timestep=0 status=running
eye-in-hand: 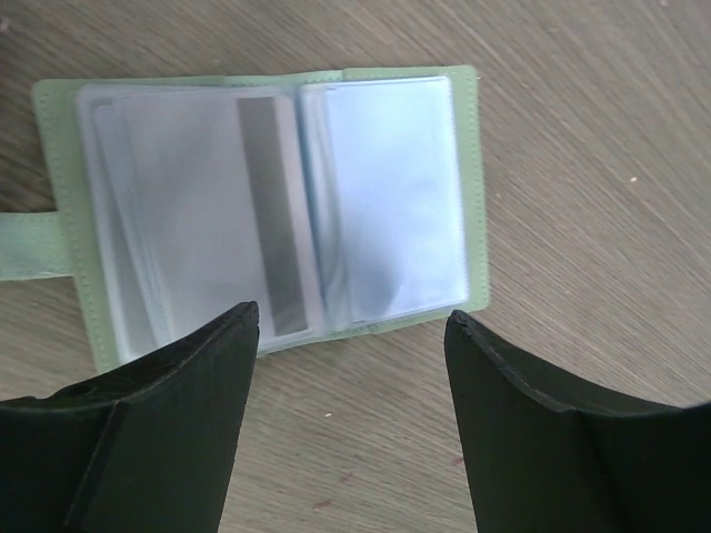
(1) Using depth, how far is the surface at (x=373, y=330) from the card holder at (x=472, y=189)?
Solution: roughly 7.8 cm
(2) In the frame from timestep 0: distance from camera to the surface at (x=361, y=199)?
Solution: roughly 17.6 cm
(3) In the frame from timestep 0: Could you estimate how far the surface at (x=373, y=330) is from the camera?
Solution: roughly 19.0 cm
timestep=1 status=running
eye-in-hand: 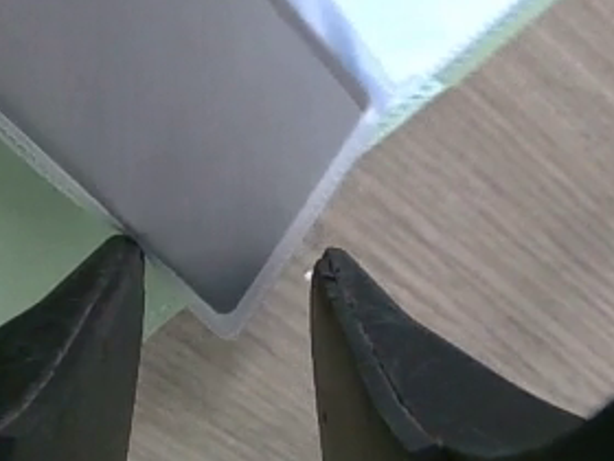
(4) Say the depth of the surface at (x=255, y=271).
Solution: roughly 16.1 cm
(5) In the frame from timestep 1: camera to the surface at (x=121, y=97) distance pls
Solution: roughly 14.7 cm
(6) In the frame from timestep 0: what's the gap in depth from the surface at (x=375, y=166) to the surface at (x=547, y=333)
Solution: roughly 5.0 cm
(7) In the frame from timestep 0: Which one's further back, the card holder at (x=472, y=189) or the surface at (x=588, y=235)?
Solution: the surface at (x=588, y=235)
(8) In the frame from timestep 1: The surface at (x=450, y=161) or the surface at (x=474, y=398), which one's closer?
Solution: the surface at (x=474, y=398)
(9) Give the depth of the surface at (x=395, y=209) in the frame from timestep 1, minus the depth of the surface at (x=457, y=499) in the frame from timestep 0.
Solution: -4.2 cm
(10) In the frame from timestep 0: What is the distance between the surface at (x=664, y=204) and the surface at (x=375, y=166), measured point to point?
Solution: roughly 18.2 cm
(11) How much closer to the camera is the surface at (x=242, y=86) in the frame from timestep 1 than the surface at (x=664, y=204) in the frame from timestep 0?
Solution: 8.7 cm
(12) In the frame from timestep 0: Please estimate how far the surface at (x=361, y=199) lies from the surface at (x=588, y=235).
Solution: roughly 13.1 cm
